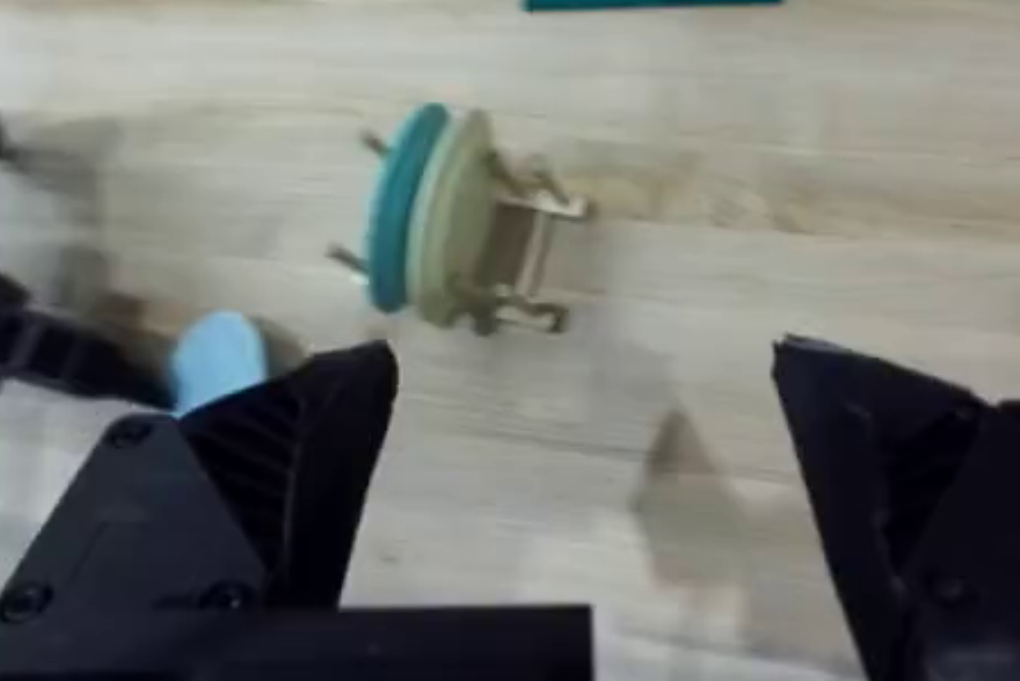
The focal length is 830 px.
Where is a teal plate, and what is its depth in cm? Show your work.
Location: (420, 133)
Endpoints: (377, 306), (422, 108)
Apparent size = sqrt((422 - 377)^2 + (306 - 108)^2) = 203 px
Actual size ≈ 10.1 cm
Distance from the camera = focal length * actual size / apparent size = 830 * 10.1 / 203 = 41.3 cm
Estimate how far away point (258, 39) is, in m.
0.57
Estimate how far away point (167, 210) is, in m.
0.56
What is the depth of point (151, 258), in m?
0.56
